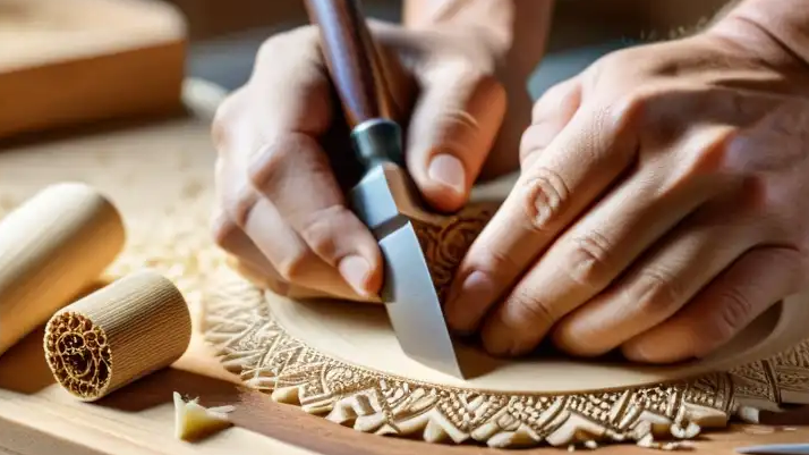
the wooden cylinder at (117, 334) breadth (centimetres): 2.9
the carved wooden disc at (551, 386) range from camera (centimetres): 69.0
the wooden cylinder at (117, 334) distance from lens (centimetres): 68.1
